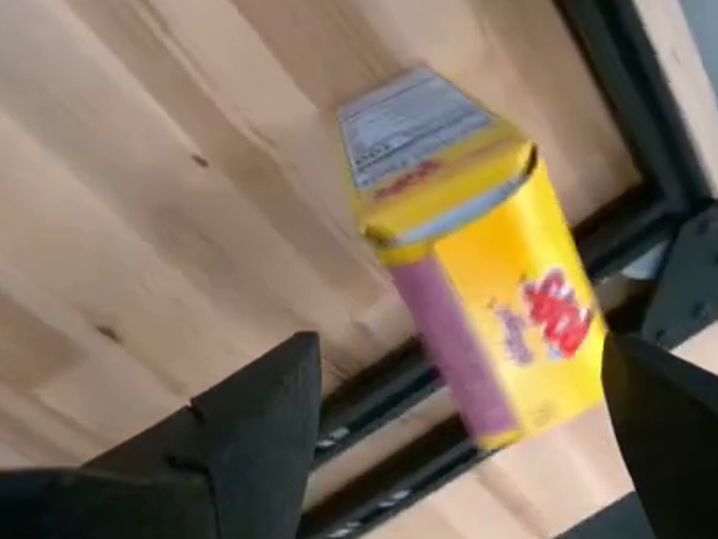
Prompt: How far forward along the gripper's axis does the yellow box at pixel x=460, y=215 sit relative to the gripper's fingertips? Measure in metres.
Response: 0.011 metres

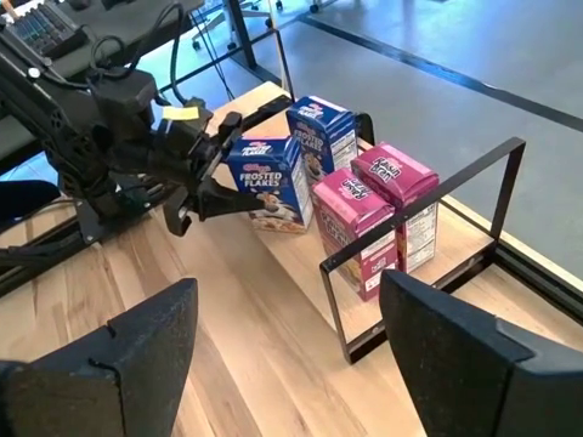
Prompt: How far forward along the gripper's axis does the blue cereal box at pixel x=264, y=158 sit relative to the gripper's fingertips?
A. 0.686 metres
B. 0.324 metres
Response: B

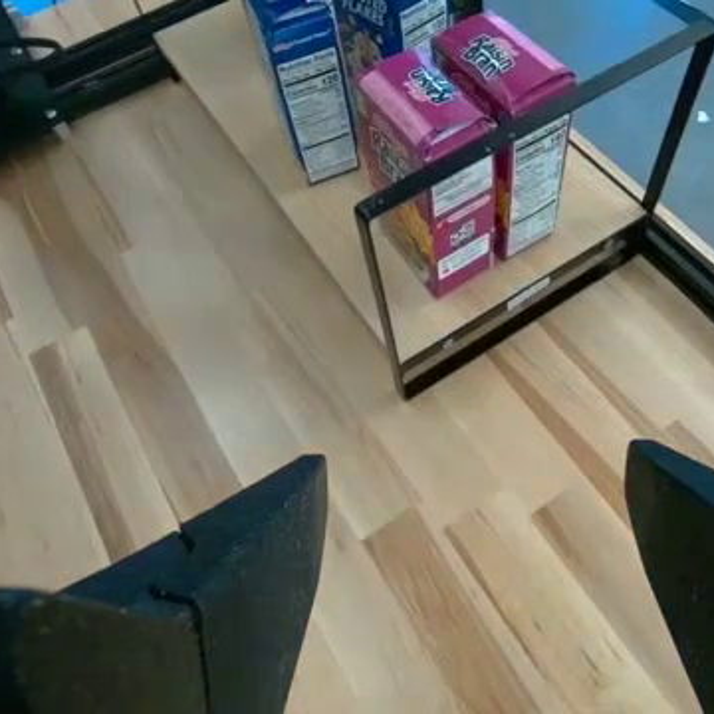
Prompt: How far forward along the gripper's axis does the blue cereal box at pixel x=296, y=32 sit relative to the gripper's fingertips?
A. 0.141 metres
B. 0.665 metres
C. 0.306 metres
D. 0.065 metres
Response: C

